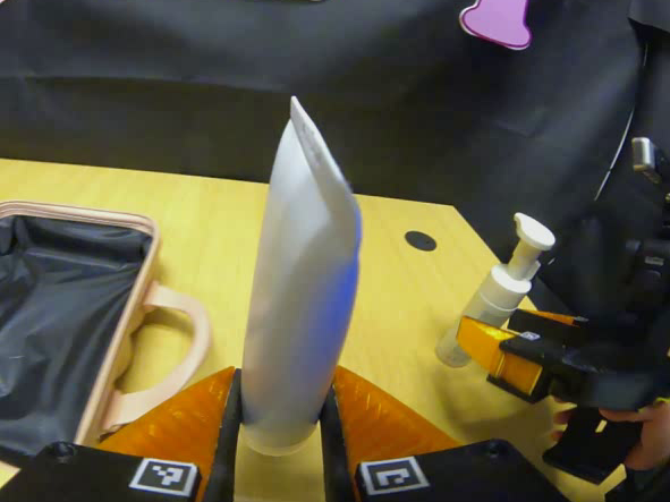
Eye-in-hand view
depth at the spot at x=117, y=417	0.192 m
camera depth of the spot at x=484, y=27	0.424 m
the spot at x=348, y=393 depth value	0.119 m
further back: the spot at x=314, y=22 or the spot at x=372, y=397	The spot at x=314, y=22
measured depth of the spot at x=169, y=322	0.307 m
